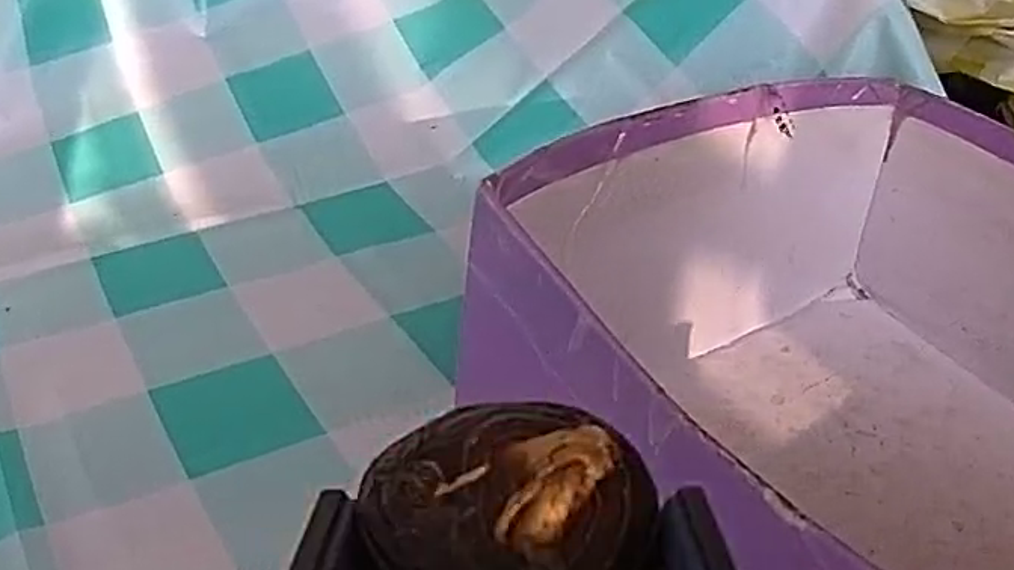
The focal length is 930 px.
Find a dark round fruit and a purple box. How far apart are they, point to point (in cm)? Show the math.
Dark round fruit: pixel (507, 525), depth ≈ 10.8 cm
Purple box: pixel (860, 314), depth ≈ 44.1 cm
Gap in the image plane ≈ 17.3 cm
Depth gap = 44.1 − 10.8 = 33.3 cm
Straight-line distance = √(gap in the image plane² + depth gap²) = √(17.3² + 33.3²) = 37.5 cm
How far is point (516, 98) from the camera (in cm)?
52.7
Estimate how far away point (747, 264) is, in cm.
41.0
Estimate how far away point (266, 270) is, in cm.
44.0
